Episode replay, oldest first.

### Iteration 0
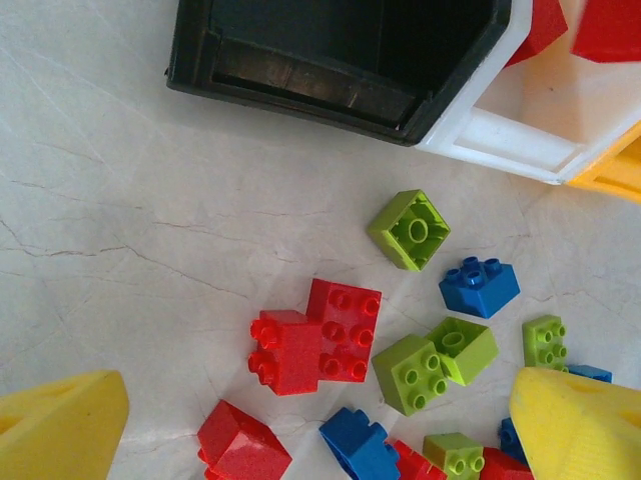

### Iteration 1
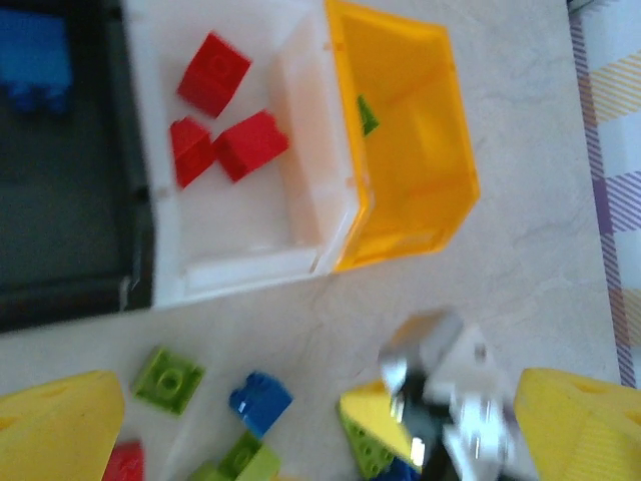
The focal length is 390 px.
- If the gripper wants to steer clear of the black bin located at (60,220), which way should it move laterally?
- Right
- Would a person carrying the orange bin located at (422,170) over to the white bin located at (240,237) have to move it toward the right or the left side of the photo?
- Left
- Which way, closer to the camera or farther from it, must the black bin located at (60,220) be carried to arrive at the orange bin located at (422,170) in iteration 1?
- Farther
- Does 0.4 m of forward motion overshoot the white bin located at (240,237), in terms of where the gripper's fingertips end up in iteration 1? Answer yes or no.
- Yes
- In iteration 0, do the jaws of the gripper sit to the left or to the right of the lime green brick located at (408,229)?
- Left
